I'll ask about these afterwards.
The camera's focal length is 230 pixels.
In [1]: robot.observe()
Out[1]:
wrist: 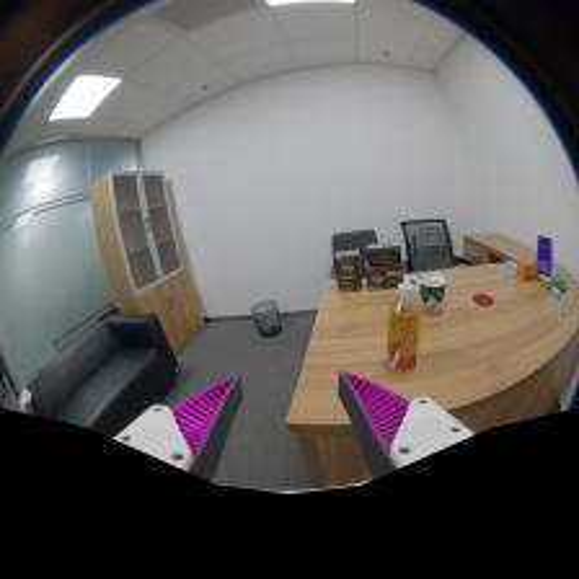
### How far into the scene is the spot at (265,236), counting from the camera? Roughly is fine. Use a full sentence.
In this image, the depth of the spot at (265,236) is roughly 7 ft.

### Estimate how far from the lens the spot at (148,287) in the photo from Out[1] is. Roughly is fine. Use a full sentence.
The camera is separated from the spot at (148,287) in the photo from Out[1] by 5 ft.

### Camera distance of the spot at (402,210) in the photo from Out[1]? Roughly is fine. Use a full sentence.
The spot at (402,210) in the photo from Out[1] appears at a camera distance of 6 ft.

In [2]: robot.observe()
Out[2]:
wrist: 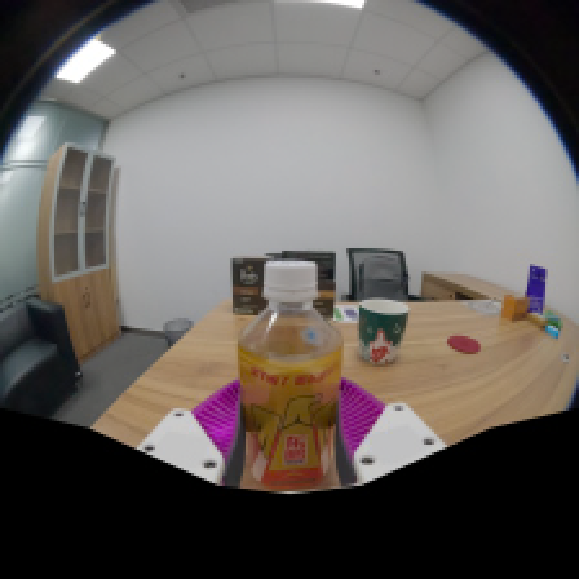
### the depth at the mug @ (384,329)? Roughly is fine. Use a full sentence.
The z-distance from the camera to the mug @ (384,329) is 1 ft.

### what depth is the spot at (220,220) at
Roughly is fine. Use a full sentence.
The spot at (220,220) appears at a camera distance of 5 ft.

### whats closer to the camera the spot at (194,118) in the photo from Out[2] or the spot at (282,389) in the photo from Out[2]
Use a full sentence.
Of the spot at (194,118) in the photo from Out[2] and the spot at (282,389) in the photo from Out[2], the lower depth value goes to the spot at (282,389) in the photo from Out[2].

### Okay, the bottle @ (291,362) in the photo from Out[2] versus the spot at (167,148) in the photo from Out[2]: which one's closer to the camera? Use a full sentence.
Weighing the bottle @ (291,362) in the photo from Out[2] against the spot at (167,148) in the photo from Out[2] for camera distance, the nearer is the bottle @ (291,362) in the photo from Out[2].

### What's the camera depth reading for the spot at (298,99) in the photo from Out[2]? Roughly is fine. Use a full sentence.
The distance from the camera to the spot at (298,99) in the photo from Out[2] comes out to 5 ft.

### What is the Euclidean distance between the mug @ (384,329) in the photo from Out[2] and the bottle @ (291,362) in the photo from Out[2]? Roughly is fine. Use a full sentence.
The vector from the mug @ (384,329) in the photo from Out[2] to the bottle @ (291,362) in the photo from Out[2] has a length of 1 ft.

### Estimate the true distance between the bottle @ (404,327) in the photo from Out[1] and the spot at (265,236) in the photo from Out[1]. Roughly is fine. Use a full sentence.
Taking depth into account, the bottle @ (404,327) in the photo from Out[1] and the spot at (265,236) in the photo from Out[1] are 6 ft apart.

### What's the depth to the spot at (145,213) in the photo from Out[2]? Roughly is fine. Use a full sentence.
The spot at (145,213) in the photo from Out[2] is at a depth of 5 ft.

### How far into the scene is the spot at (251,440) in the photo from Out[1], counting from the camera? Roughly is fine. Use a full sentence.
The distance between the lens and the spot at (251,440) in the photo from Out[1] is 3 ft.

